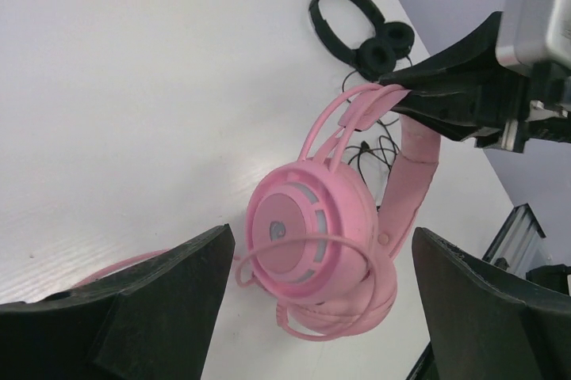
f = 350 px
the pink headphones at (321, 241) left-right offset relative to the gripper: left: 0.4 cm
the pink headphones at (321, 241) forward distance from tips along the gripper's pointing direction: 2.8 cm
